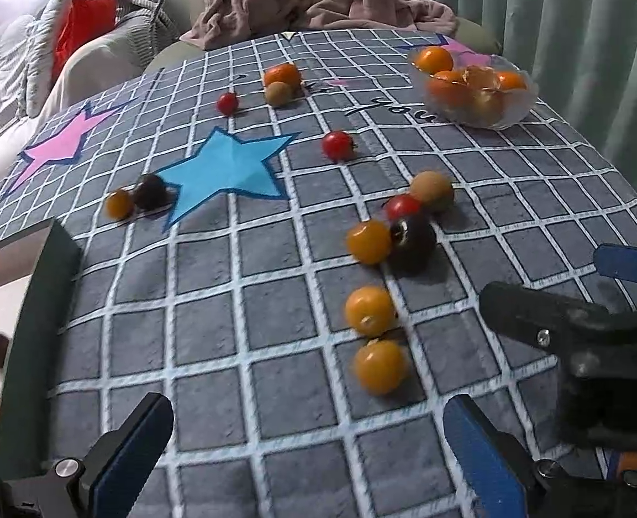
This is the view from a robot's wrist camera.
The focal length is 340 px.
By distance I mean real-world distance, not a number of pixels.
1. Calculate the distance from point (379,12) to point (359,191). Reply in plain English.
The distance separating point (379,12) and point (359,191) is roughly 0.791 m.
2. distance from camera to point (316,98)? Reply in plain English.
The z-distance from the camera to point (316,98) is 0.313 m.
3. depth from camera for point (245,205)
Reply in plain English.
Point (245,205) lies at roughly 0.218 m from the camera.
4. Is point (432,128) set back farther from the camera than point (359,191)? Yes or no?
yes
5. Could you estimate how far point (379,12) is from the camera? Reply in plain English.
Relative to the camera, point (379,12) sits at a depth of 0.710 m.
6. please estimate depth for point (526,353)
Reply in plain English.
In camera coordinates, point (526,353) has a depth of 0.139 m.
